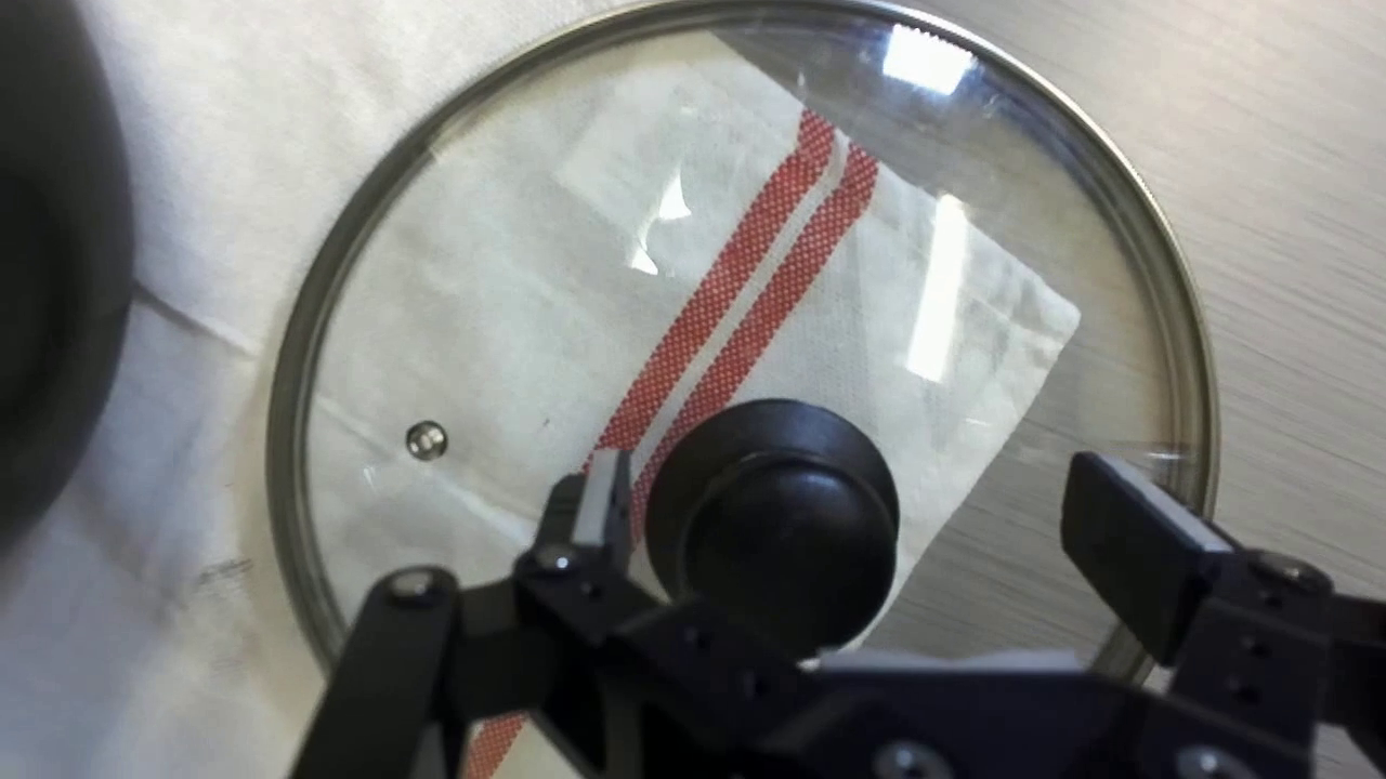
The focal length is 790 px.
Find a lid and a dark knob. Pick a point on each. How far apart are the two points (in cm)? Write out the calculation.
Lid: pixel (753, 201), depth ≈ 20.3 cm
Dark knob: pixel (772, 526), depth ≈ 16.2 cm
Offset across the image ≈ 7.6 cm
Depth offset = 20.3 − 16.2 = 4.1 cm
Total distance = √(offset across the image² + depth offset²) = √(7.6² + 4.1²) = 8.6 cm
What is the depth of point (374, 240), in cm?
20.2
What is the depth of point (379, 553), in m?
0.218
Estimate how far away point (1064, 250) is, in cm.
20.9
